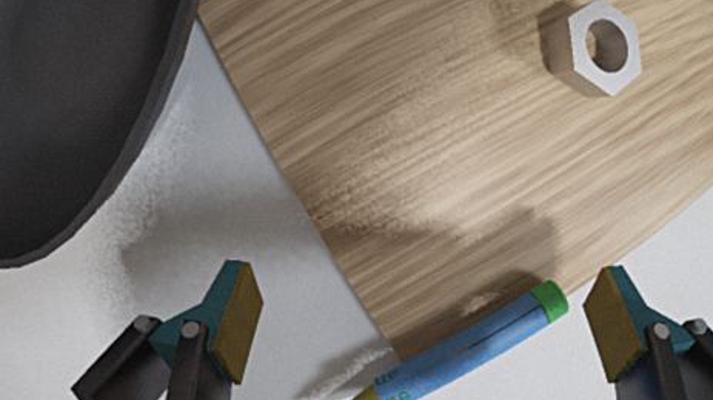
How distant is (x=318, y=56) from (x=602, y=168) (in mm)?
118

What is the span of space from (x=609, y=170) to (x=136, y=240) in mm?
192

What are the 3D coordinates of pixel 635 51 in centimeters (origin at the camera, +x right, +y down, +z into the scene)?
(10.1, -5.6, 11.1)

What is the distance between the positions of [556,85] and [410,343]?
0.379 ft

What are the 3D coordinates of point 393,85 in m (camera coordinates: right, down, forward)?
(0.012, -0.039, 0.129)

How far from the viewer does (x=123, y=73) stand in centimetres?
11.9

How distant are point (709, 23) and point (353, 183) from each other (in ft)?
0.633

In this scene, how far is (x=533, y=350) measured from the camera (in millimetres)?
153

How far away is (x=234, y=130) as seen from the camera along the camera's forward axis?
0.432ft

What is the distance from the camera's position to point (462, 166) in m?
0.135

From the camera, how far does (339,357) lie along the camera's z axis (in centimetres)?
15.0

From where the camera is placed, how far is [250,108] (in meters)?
0.128

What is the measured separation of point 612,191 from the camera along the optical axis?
0.138 metres

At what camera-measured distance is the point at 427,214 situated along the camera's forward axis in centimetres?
13.7
